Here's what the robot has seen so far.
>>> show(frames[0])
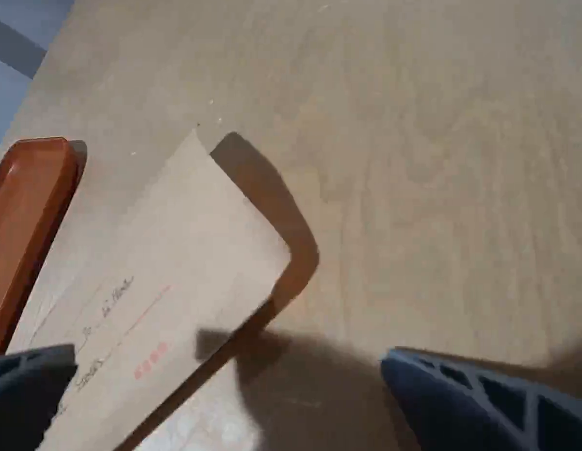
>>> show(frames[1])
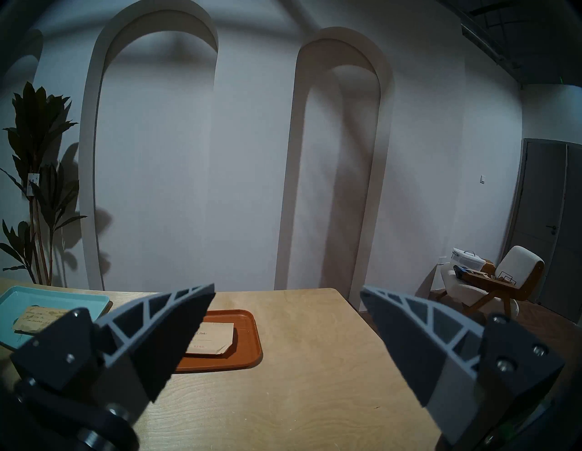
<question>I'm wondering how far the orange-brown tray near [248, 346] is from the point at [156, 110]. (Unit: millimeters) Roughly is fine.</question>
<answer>1565 millimetres</answer>
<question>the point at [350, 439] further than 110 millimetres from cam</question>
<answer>Yes</answer>
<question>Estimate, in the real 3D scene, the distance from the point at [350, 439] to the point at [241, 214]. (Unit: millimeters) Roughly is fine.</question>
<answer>1338 millimetres</answer>
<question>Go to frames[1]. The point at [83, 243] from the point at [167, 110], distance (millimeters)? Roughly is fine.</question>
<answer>1025 millimetres</answer>
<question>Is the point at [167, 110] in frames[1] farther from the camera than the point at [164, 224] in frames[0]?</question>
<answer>Yes</answer>
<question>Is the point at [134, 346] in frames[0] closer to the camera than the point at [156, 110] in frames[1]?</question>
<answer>Yes</answer>
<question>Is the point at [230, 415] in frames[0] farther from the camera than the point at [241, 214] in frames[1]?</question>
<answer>No</answer>
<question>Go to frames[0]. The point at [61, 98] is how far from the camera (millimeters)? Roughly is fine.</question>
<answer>399 millimetres</answer>
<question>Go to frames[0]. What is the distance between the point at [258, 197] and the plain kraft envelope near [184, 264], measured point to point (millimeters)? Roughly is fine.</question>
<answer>42 millimetres</answer>
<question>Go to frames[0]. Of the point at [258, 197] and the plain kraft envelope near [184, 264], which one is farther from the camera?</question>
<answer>The point at [258, 197]</answer>
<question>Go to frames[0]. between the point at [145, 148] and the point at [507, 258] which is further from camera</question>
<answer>The point at [145, 148]</answer>
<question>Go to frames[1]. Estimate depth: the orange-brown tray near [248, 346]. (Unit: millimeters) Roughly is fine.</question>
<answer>432 millimetres</answer>
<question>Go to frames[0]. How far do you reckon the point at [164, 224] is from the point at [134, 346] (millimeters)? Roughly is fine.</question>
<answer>45 millimetres</answer>
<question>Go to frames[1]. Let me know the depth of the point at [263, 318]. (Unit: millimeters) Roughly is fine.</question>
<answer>534 millimetres</answer>
